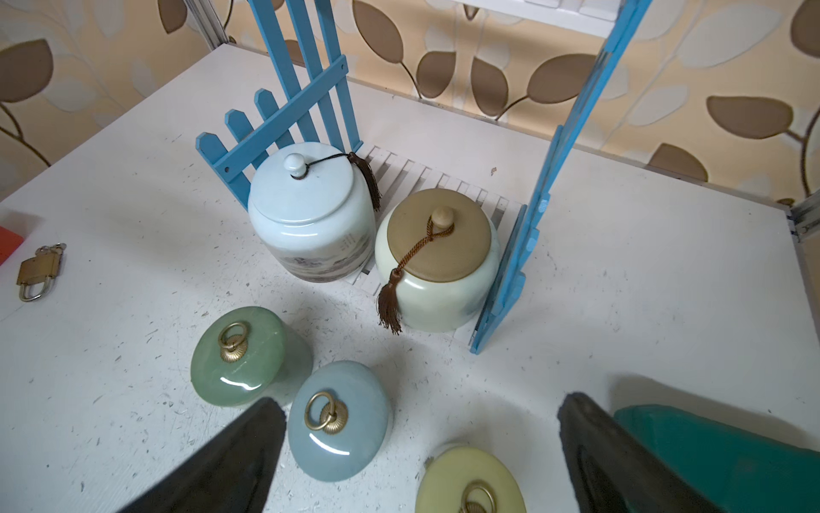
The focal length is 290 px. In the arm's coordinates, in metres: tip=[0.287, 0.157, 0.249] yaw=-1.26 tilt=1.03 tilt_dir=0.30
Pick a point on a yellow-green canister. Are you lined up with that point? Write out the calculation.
Yellow-green canister: pixel (470, 481)
Going straight down, the gripper lands at: (415, 436)
Gap right in the image ≈ 0.039 m
Gap up in the image ≈ -0.028 m
Image right, in the arm's axes = (cos(yaw), sin(yaw)) = (cos(-1.26), sin(-1.26)) = (0.306, -0.952)
Image up, in the arm's axes = (-sin(yaw), cos(yaw)) = (0.952, 0.306)
Move = gap right × image right + gap up × image up = 0.039 × (0.306, -0.952) + (-0.028) × (0.952, 0.306) = (-0.015, -0.046) m
Target = tip + move = (0.287, 0.157) + (-0.015, -0.046) = (0.272, 0.111) m
Distance to move = √((-0.015)² + (-0.046)²) = 0.048 m
Lined up (within 0.02 m)? 0.048 ≥ 0.02, so no
